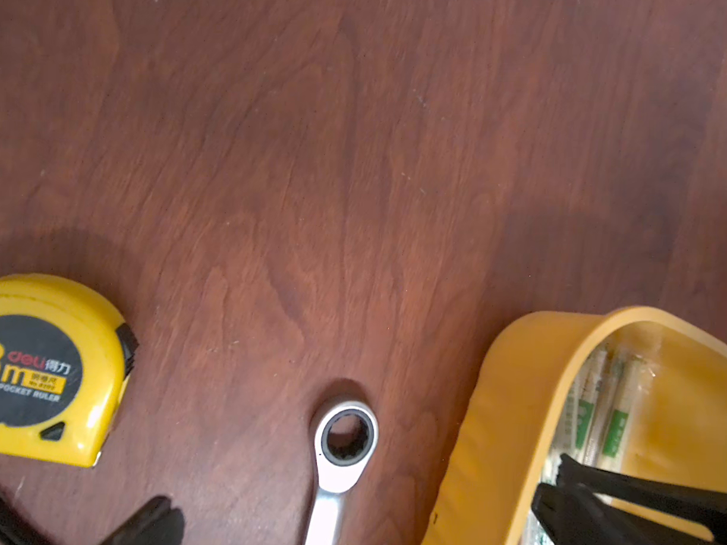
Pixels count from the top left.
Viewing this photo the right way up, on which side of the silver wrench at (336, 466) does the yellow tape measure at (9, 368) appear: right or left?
left

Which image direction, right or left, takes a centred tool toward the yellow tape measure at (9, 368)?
left

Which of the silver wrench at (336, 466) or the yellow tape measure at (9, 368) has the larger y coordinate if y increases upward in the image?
the yellow tape measure

